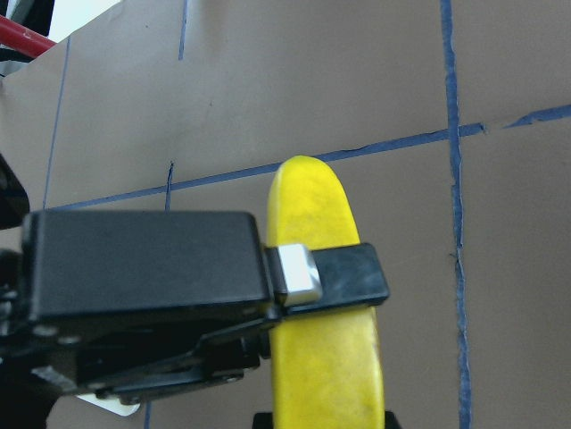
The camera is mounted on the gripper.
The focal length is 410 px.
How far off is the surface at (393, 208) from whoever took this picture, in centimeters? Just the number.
39.0
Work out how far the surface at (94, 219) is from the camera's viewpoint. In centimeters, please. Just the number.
10.8
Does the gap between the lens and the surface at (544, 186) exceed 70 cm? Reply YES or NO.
NO.
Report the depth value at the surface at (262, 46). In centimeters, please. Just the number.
53.7
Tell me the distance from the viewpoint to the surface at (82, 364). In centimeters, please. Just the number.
12.4
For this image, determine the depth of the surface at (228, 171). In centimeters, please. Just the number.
53.4
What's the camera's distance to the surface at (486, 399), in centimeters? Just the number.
31.7
